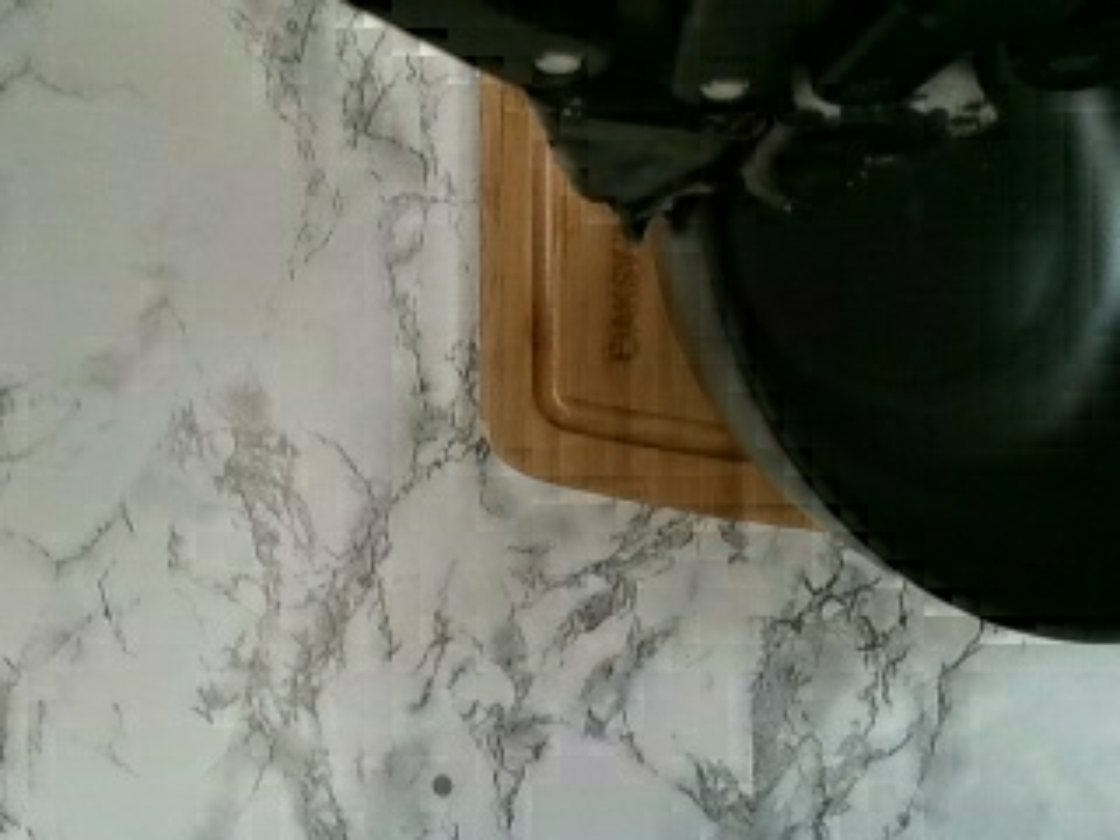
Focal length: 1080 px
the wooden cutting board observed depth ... 29.2 cm.
